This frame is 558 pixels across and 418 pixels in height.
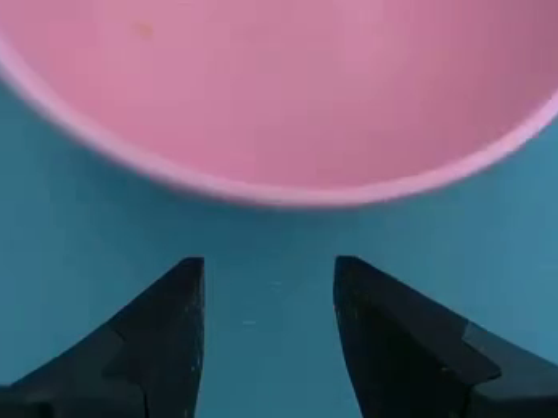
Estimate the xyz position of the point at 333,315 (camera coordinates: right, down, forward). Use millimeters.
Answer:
(16, 33, 164)

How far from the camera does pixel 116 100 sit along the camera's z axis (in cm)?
13.4

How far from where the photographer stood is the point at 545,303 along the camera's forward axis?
17.7 cm

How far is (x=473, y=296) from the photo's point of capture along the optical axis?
0.173m

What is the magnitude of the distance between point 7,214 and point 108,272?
0.119 feet

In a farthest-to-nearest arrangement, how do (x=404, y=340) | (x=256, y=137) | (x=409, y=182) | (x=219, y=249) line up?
1. (x=219, y=249)
2. (x=256, y=137)
3. (x=409, y=182)
4. (x=404, y=340)

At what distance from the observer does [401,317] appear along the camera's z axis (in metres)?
0.080

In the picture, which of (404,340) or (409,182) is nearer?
(404,340)

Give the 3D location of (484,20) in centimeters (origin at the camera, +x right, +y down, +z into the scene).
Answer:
(5.3, -4.9, 13.9)

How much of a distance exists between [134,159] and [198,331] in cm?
3.2

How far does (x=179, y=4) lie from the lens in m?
0.155

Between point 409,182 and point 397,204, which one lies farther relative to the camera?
point 397,204

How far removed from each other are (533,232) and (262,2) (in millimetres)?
116

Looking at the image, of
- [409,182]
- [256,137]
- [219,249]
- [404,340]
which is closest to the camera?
[404,340]

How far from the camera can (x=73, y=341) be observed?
0.149m

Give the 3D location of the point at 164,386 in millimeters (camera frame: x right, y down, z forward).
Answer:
(-14, 22, 65)

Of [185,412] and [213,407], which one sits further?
[213,407]

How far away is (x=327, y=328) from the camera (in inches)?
6.40

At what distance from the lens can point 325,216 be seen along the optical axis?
170 millimetres

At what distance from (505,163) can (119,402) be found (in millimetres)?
168

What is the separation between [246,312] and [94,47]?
8.9 centimetres

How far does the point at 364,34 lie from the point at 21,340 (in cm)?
13.6

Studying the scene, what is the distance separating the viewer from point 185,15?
15.5cm
